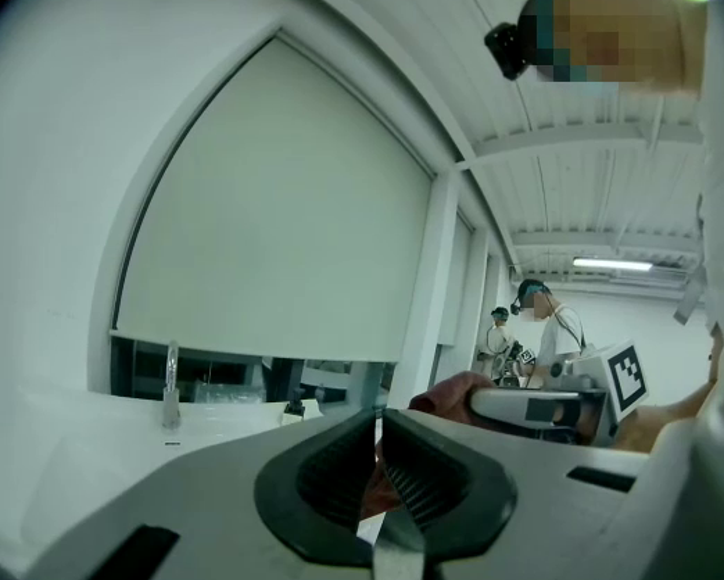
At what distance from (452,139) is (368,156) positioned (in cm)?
78.4

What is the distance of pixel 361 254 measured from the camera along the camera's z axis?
1.187 meters

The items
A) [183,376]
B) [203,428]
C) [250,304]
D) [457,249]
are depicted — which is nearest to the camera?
[203,428]

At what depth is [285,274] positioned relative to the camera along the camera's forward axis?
34.61 inches

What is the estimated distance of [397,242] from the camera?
55.62 inches

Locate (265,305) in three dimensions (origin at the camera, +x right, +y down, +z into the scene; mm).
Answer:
(-395, 61, 820)

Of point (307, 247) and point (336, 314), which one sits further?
point (336, 314)

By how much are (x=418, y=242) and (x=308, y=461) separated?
1.666 m

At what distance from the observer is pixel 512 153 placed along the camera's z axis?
1.313 meters

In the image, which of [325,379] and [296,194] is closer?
[296,194]

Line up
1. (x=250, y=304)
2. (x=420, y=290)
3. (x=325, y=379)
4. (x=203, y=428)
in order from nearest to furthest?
1. (x=203, y=428)
2. (x=250, y=304)
3. (x=420, y=290)
4. (x=325, y=379)

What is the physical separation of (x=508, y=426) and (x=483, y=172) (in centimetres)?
220.2

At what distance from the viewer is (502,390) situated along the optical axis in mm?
157

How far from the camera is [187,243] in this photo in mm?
622

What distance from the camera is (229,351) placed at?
711mm

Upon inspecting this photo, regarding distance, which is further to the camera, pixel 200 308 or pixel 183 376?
pixel 183 376

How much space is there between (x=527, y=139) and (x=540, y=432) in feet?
6.690

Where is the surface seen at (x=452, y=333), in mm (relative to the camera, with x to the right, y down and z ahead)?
(975, 462, 2095)

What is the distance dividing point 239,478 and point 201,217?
2.882 feet

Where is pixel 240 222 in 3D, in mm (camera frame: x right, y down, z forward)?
(-473, -268, 750)

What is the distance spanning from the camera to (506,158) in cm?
138.5

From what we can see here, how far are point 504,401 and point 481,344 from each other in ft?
8.504

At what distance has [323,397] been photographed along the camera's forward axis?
1.679 meters
